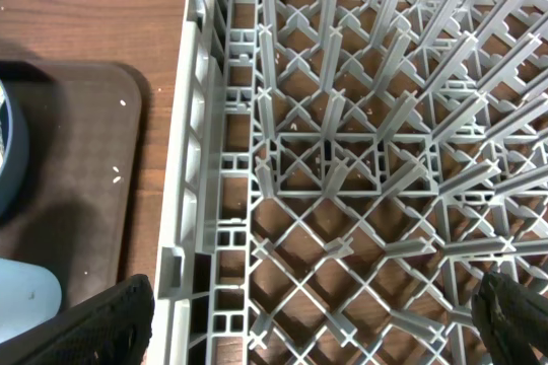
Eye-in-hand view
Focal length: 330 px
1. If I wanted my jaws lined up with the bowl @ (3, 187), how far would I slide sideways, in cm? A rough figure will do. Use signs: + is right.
-24
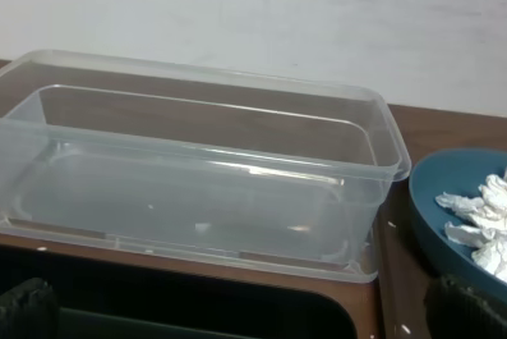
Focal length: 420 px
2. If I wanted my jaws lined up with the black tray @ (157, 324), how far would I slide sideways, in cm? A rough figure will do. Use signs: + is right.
-5
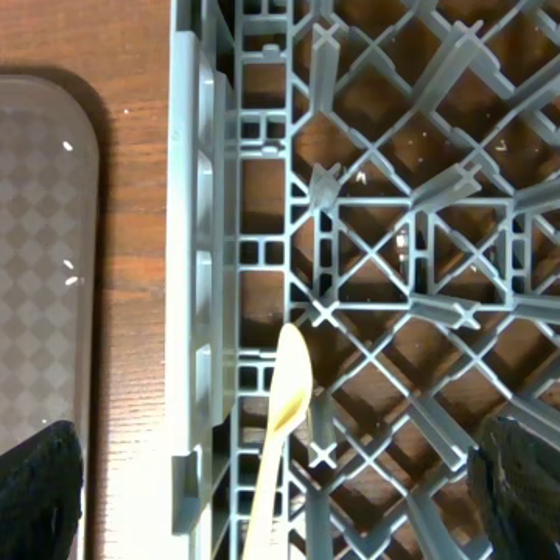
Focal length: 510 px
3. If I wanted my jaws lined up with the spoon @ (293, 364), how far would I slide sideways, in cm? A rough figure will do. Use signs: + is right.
+1
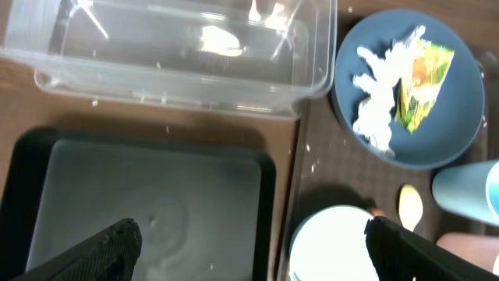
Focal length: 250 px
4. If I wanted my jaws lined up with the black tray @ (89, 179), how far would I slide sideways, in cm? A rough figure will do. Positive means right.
-19
